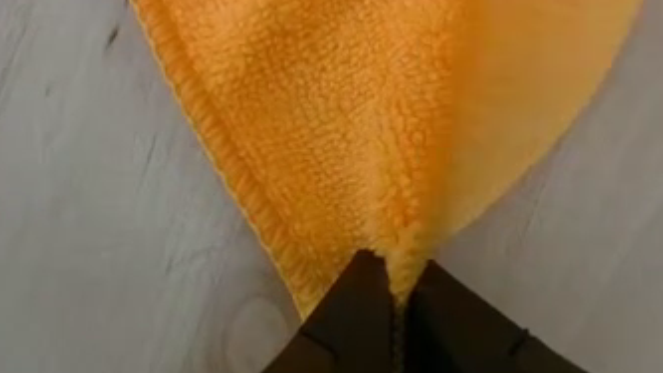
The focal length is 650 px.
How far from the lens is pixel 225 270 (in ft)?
0.36

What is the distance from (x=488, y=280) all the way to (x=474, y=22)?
0.140 feet

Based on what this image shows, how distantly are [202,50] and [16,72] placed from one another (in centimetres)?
3.4

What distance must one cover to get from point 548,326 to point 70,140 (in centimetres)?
8.7

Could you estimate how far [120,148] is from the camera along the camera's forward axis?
0.11 metres

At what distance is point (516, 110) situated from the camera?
10.7cm

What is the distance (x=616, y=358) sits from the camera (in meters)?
0.11

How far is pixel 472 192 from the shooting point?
0.348 ft

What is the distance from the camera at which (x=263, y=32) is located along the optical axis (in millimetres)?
106

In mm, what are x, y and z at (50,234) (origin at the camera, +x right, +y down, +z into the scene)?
(-48, 8, 110)

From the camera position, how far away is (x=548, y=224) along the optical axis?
108 millimetres

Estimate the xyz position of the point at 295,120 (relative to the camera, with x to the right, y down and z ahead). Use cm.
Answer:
(-0.6, -1.1, 10.7)

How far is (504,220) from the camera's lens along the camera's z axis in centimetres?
10.8

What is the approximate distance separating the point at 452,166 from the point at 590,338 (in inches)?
1.45

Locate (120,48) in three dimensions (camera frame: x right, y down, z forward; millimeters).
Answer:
(-37, -24, 111)

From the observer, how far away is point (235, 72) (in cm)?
10.7

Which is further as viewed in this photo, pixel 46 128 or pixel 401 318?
pixel 46 128

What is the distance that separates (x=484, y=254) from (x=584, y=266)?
17mm

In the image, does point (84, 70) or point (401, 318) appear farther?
point (84, 70)

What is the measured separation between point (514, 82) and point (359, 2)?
0.03 m
